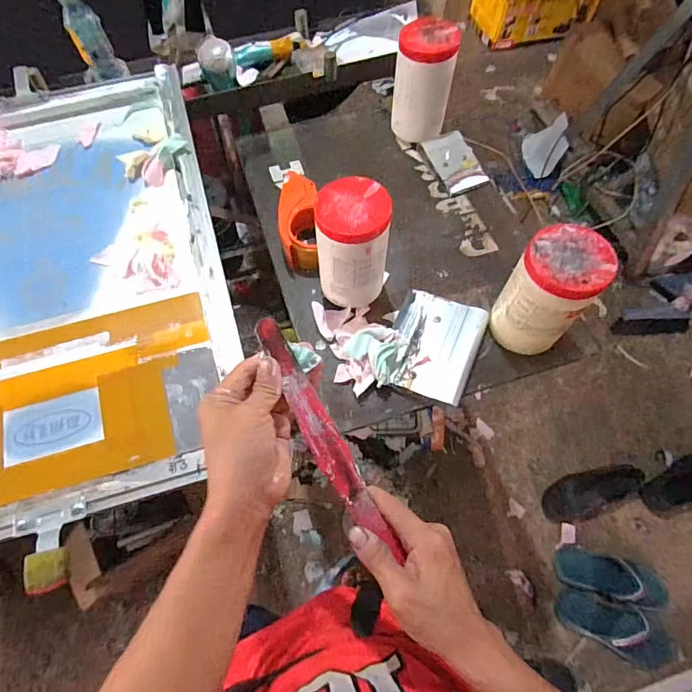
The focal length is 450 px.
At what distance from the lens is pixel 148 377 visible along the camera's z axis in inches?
24.19

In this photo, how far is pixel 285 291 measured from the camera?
690 millimetres

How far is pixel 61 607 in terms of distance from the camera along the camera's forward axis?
1216 millimetres

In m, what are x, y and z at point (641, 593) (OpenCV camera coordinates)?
(0.789, 0.663, 1.279)

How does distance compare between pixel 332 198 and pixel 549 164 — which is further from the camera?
pixel 549 164

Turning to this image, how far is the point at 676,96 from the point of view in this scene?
139.0 cm

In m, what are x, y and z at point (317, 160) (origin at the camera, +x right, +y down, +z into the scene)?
(-0.056, -0.345, 0.824)

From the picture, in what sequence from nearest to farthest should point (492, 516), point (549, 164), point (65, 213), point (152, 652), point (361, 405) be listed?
point (152, 652), point (361, 405), point (65, 213), point (492, 516), point (549, 164)

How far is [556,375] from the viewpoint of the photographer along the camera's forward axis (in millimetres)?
1571

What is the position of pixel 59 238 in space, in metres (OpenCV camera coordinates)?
(-0.455, -0.171, 0.684)

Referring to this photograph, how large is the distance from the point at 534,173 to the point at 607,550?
4.639 feet

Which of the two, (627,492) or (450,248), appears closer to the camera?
(450,248)

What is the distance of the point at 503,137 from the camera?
6.315ft

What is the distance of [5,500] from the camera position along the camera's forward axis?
0.552 meters

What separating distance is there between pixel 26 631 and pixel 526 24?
301.4 cm

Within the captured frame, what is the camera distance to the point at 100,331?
64.1 cm

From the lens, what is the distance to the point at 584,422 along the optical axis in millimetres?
1522

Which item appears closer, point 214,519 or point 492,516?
point 214,519

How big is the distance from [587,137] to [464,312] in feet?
5.303

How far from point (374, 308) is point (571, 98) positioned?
178.8cm

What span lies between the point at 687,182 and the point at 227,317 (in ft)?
5.036

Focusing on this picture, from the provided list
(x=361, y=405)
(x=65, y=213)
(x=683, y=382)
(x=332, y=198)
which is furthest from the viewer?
(x=683, y=382)

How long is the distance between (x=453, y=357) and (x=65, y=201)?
0.662m
